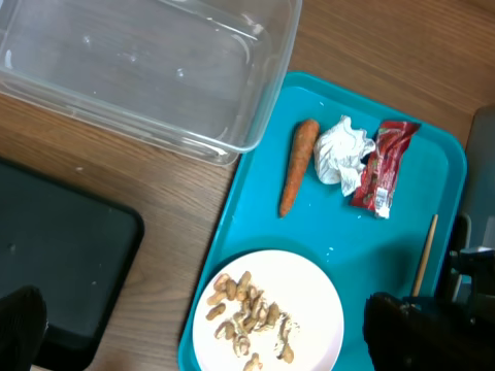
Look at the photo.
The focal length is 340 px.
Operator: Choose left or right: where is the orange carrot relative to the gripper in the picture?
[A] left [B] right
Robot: B
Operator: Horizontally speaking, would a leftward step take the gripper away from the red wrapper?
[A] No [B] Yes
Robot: B
